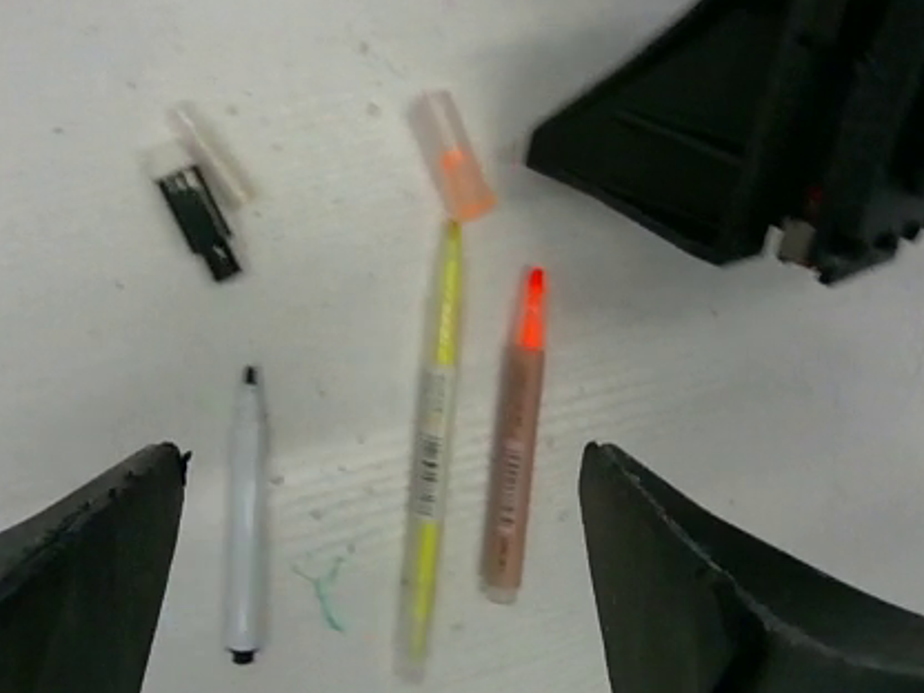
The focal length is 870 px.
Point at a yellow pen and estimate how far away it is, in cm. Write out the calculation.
Pixel: (438, 367)
Edges: (410, 677), (453, 222)
Apparent size = √((453 - 410)² + (677 - 222)²) = 457 px
Physical size ≈ 14.5 cm
Depth = focal length · physical size / apparent size = 870 · 14.5 / 457 = 27.6 cm
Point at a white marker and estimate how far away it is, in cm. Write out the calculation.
Pixel: (245, 554)
Edges: (245, 369), (245, 663)
Apparent size = 663 - 369 = 294 px
Physical size ≈ 8.7 cm
Depth = focal length · physical size / apparent size = 870 · 8.7 / 294 = 25.7 cm
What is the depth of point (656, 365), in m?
0.290
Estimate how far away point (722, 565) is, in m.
0.093
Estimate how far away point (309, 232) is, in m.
0.262
